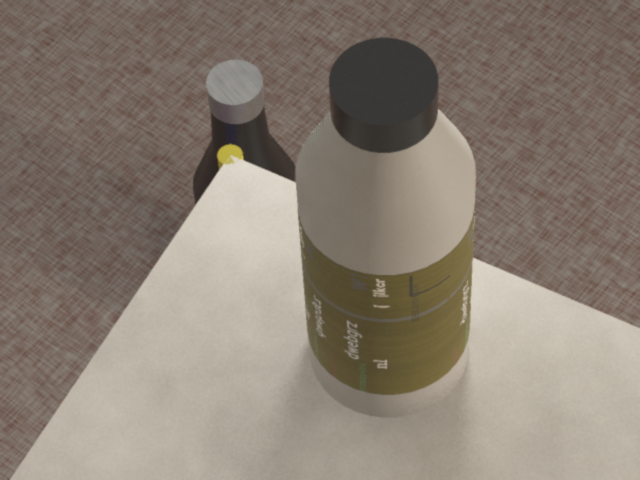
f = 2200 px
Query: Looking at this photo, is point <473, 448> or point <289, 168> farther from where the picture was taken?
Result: Point <289, 168>.
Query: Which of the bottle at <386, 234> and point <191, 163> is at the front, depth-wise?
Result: The bottle at <386, 234>.
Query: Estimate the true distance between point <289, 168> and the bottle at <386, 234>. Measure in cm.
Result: 61.0 centimeters.
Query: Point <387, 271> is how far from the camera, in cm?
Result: 63.1 centimeters.
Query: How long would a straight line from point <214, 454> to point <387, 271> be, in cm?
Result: 10.5 centimeters.
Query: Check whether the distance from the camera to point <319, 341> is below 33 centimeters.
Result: No.
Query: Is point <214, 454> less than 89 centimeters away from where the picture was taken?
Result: Yes.
